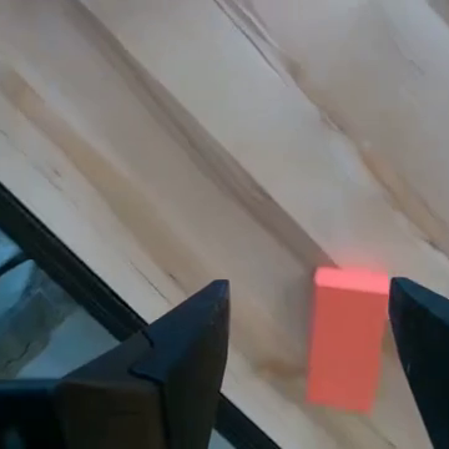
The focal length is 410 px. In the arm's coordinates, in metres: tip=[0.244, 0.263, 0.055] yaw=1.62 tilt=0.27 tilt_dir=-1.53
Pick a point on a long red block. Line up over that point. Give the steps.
Long red block: pixel (352, 292)
Where the gripper would land: (343, 219)
Offset right in the image ≈ 0.007 m
Offset up in the image ≈ -0.026 m
Image right, in the arm's axes = (cos(yaw), sin(yaw)) = (cos(1.62), sin(1.62)) = (-0.049, 0.999)
Image up, in the arm's axes = (-sin(yaw), cos(yaw)) = (-0.999, -0.049)
Move = offset right × image right + offset up × image up = 0.007 × (-0.049, 0.999) + (-0.026) × (-0.999, -0.049) = (0.026, 0.008) m
Goal = tip + move = (0.244, 0.263) + (0.026, 0.008) = (0.270, 0.271) m
Distance to move = √(0.026² + 0.008²) = 0.027 m
Lined up before moving (within 0.02 m)? 0.027 ≥ 0.02, so no
